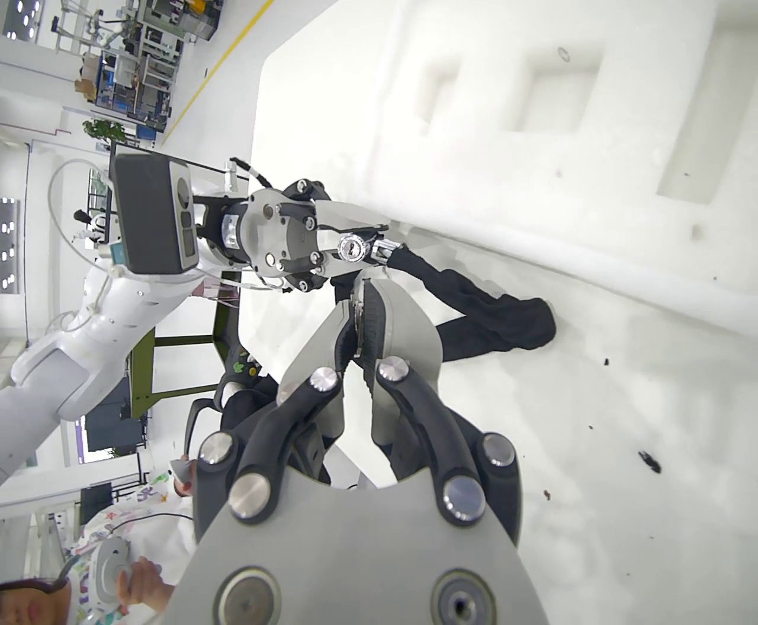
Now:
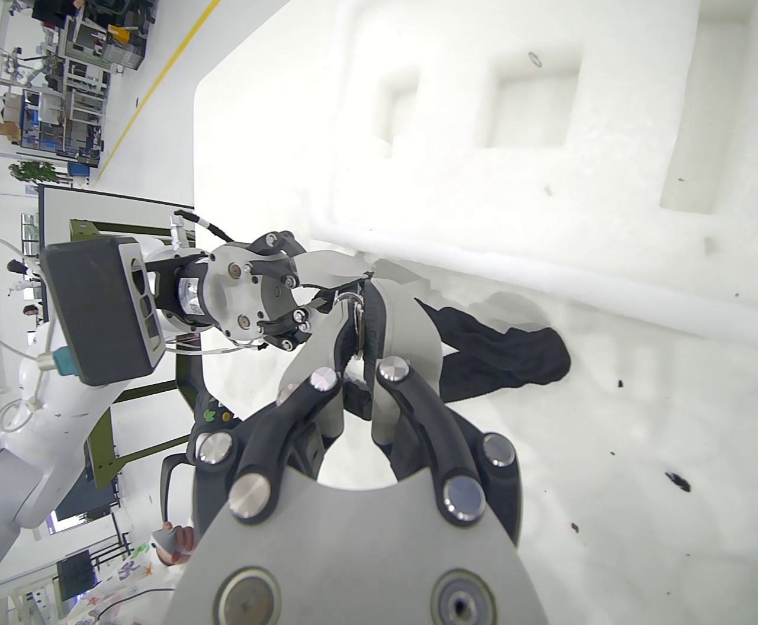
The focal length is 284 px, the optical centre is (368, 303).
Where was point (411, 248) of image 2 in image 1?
[432, 218]
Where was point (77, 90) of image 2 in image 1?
[152, 56]
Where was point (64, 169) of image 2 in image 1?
[133, 131]
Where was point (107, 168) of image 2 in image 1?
[172, 134]
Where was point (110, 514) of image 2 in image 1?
[135, 453]
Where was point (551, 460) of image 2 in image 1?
[533, 428]
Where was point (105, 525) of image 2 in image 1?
[129, 462]
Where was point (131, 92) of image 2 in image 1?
[202, 62]
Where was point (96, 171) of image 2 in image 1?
[162, 136]
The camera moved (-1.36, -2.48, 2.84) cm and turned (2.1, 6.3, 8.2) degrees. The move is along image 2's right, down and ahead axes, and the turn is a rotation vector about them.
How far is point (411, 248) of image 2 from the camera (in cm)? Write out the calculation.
Same point in image 1: (432, 218)
Lens distortion: small
Without the rotation = (432, 218) rotated by (-2.1, -6.3, -8.2) degrees = (388, 225)
Parallax in x = 388 - 411 = -23 px
Pixels from centre = 388 - 368 = 20 px
Depth = (focal length × move right - pixels from centre × move ahead) / parallax = (284 × (-1.36) - 20 × 2.84) / (-23) = (-386.24 - 56.8) / (-23) = -443.04 / (-23) = 19.3 cm
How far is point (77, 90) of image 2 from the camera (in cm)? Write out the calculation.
Same point in image 1: (152, 56)
Lens distortion: too large to triangulate
Estimated depth ≈ 356.4 cm
